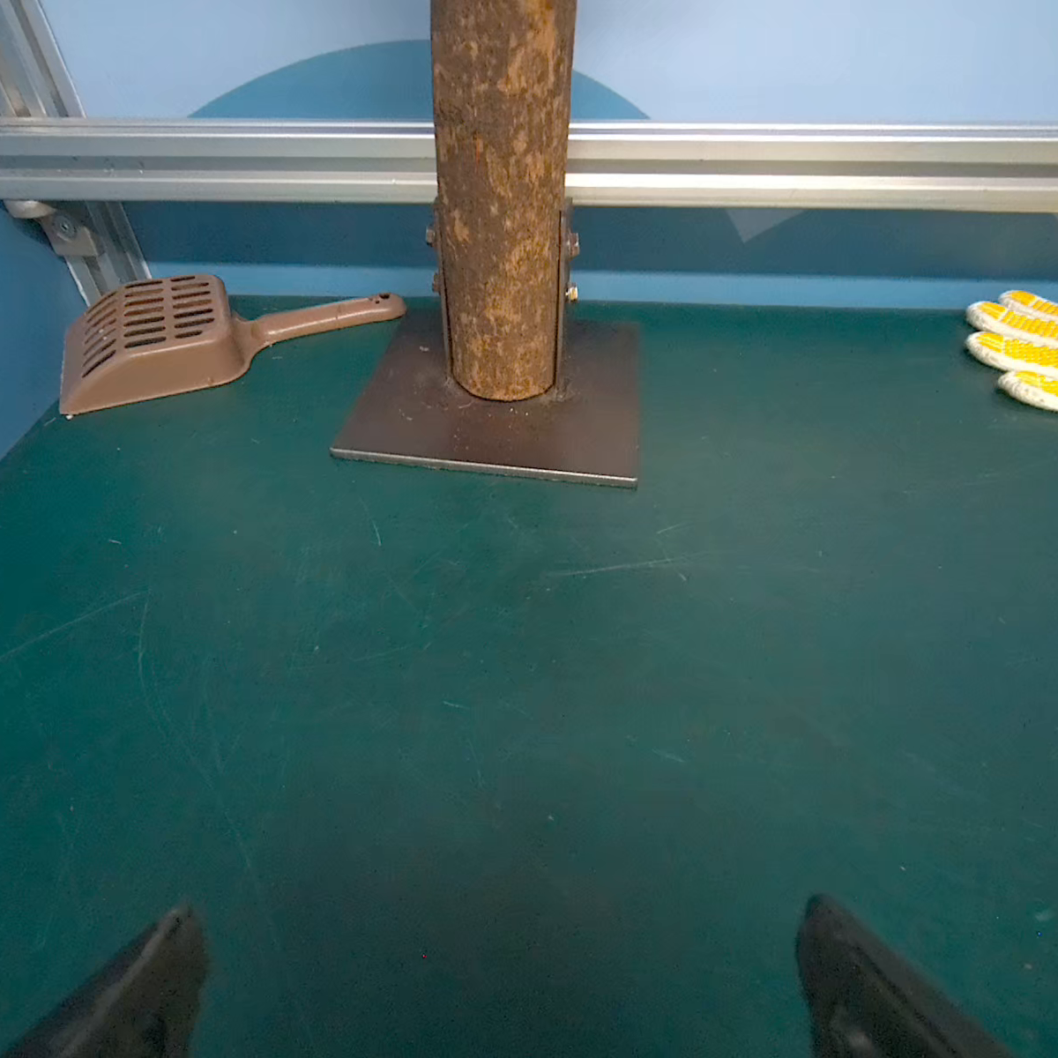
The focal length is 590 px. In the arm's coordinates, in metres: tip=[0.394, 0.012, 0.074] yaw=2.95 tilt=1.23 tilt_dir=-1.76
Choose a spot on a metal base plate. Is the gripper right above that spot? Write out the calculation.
Metal base plate: pixel (489, 439)
Going straight down, the gripper lands at: (506, 977)
Gap right in the picture ≈ -0.007 m
Gap up in the picture ≈ 0.196 m
Picture right, in the arm's axes = (cos(yaw), sin(yaw)) = (cos(2.95), sin(2.95)) = (-0.982, 0.190)
Picture up, in the arm's axes = (-sin(yaw), cos(yaw)) = (-0.190, -0.982)
Move = gap right × picture right + gap up × picture up = -0.007 × (-0.982, 0.190) + 0.196 × (-0.190, -0.982) = (-0.030, -0.194) m
New position = tip + move = (0.394, 0.012) + (-0.030, -0.194) = (0.364, -0.182) m
Distance to move = √((-0.030)² + (-0.194)²) = 0.196 m
Lined up (within 0.02 m)? 0.196 ≥ 0.02, so no
